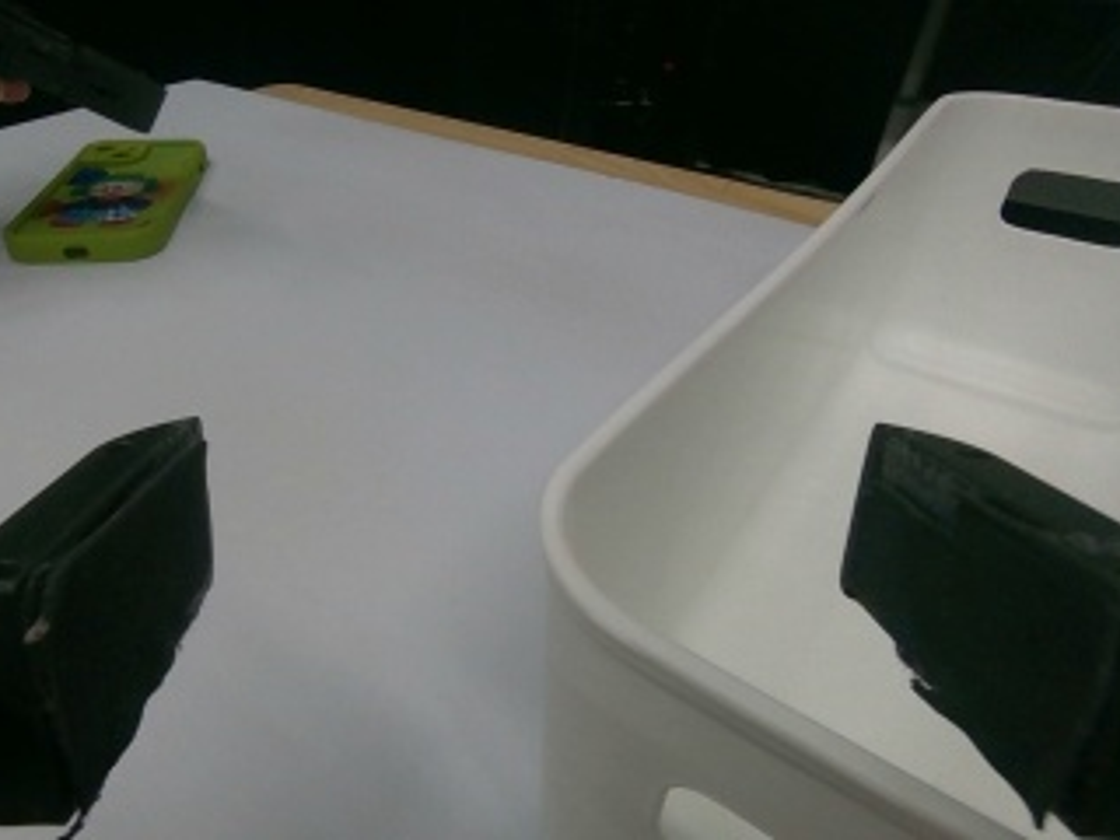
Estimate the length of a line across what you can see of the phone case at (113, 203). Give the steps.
True size ≈ 8.5 cm
Endpoints: (26, 203), (187, 203)
Apparent size = 187 − 26 = 161 px
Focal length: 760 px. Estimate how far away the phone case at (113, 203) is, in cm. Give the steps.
Depth = focal length × true size ÷ apparent size = 760 × 8.5 ÷ 161 = 40.1 cm
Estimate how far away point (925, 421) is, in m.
0.26
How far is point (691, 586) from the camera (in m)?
0.20
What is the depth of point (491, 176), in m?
0.46
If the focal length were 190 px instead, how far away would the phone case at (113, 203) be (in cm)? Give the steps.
Depth = focal length × true size ÷ apparent size = 190 × 8.5 ÷ 161 = 10.0 cm
